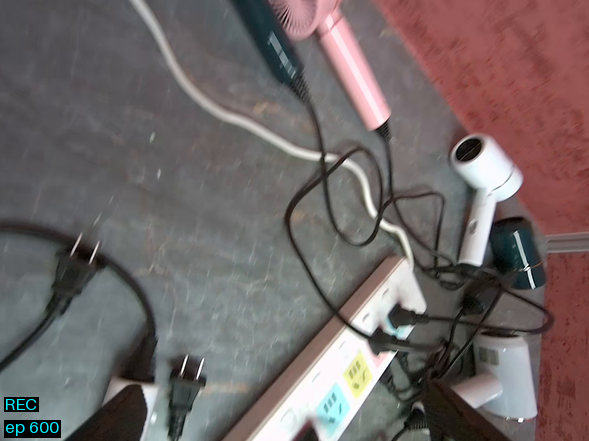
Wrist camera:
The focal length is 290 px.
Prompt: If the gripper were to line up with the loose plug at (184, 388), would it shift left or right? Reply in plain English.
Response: That's left.

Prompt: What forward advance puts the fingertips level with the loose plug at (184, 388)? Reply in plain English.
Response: 0.084m ahead.

